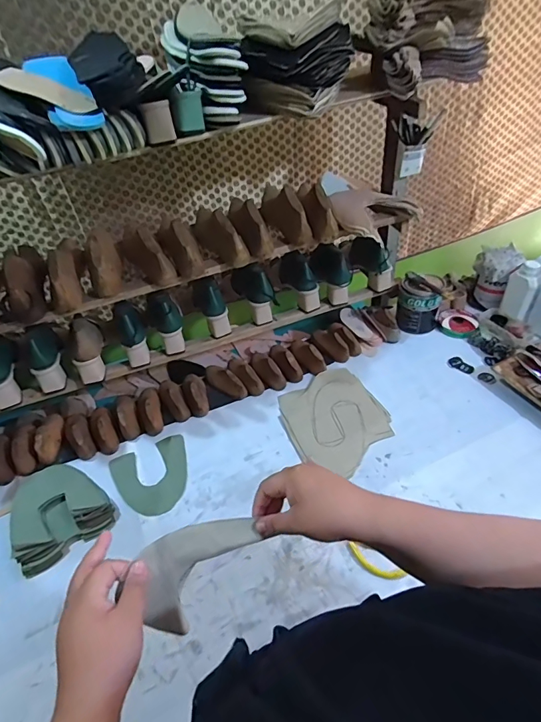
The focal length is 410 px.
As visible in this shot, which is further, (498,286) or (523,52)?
(523,52)

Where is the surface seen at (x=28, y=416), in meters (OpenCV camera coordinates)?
(-0.626, 0.144, 1.072)

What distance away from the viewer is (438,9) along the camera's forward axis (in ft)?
2.44

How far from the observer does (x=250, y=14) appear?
90.7cm

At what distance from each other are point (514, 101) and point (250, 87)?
1.04 metres

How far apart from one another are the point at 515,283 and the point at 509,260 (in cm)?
6.9

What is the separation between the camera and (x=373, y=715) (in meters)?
0.22

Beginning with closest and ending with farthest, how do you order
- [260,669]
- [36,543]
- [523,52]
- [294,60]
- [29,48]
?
1. [260,669]
2. [294,60]
3. [36,543]
4. [29,48]
5. [523,52]

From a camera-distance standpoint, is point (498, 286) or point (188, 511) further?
point (498, 286)

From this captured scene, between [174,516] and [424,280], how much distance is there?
0.80 metres

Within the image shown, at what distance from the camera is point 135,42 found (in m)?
0.87

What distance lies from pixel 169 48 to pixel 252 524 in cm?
80.3

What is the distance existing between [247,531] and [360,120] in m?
1.14

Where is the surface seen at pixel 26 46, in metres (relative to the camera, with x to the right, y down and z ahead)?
(-0.480, -0.618, 0.812)

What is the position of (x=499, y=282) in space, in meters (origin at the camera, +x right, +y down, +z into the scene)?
(0.592, -0.202, 1.069)

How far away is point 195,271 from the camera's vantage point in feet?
2.72

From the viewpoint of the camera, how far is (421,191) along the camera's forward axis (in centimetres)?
137.2

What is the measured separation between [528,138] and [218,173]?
1092 millimetres

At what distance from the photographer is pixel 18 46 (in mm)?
808

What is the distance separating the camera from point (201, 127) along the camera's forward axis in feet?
2.28

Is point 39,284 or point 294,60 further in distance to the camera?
point 39,284

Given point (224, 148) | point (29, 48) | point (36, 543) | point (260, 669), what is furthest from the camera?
point (224, 148)

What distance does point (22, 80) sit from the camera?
63.9 centimetres
